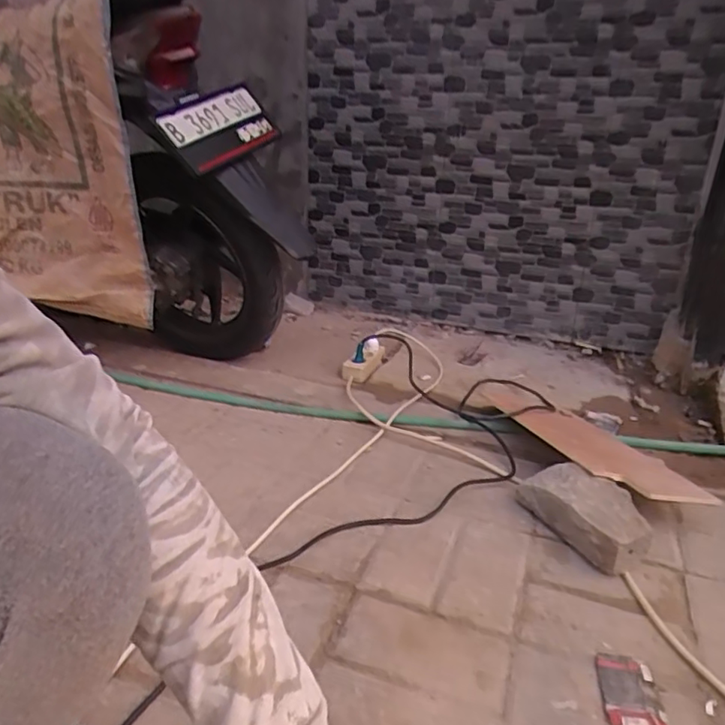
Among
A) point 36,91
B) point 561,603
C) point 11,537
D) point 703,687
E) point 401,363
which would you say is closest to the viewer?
point 11,537

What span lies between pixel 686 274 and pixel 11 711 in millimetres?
1605

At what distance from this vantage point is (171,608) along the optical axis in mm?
323

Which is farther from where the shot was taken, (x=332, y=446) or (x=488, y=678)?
(x=332, y=446)

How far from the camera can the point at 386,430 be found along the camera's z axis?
3.851 ft

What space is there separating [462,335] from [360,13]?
0.927 metres

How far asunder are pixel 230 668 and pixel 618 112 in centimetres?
152.4

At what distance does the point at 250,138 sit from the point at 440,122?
2.133ft

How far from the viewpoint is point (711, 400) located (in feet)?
4.299

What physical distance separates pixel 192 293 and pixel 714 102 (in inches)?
50.62

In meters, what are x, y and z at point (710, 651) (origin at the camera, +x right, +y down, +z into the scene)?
(0.430, 0.357, 0.699)

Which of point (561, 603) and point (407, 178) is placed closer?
point (561, 603)

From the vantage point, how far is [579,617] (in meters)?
0.743

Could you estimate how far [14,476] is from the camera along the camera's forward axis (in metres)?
0.223

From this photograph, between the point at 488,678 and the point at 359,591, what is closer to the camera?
the point at 488,678

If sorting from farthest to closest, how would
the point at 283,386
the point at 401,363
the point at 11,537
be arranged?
the point at 401,363, the point at 283,386, the point at 11,537

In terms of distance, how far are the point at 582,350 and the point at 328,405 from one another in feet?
2.663

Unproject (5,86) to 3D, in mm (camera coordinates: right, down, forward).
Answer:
(-640, -495, 1070)

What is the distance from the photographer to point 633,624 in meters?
0.735

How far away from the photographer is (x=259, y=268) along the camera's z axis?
128.1 centimetres

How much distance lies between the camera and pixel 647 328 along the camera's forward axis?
5.179 ft

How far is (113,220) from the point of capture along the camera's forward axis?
1.122 m

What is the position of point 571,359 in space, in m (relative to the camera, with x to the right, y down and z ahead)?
(0.596, -0.009, 1.636)
